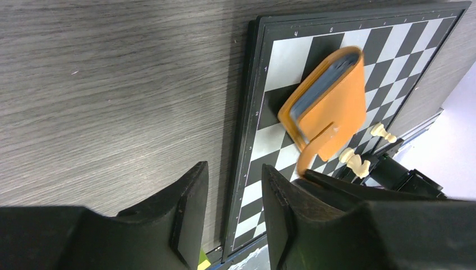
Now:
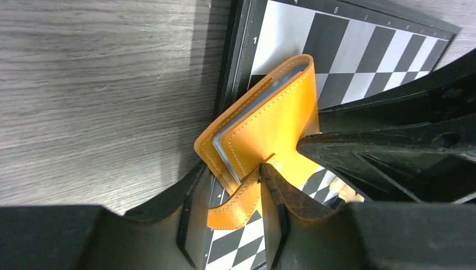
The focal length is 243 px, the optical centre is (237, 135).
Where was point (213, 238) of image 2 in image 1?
[243, 205]
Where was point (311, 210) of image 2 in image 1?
on the gripper
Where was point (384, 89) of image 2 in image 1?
[385, 74]
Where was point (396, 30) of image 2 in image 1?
[393, 26]
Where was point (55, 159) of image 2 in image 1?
[137, 162]
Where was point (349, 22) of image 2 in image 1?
[345, 34]
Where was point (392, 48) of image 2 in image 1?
[391, 40]
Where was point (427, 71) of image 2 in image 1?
[434, 47]
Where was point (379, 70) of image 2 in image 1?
[379, 60]
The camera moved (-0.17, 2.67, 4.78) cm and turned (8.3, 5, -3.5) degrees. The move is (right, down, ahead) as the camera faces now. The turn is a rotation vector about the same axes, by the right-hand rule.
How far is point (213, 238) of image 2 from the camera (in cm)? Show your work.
Same point in image 1: (243, 205)
Lens distortion: small
Without the rotation = (243, 205) rotated by (-8.3, -5, 3.5) degrees = (216, 245)
Parallax in y = 245 − 238 = 7 px, too small to triangulate
Depth ≈ 20.1 cm
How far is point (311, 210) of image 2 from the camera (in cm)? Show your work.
Same point in image 1: it moves with the camera, so can't triangulate
Depth ≈ 7.4 cm
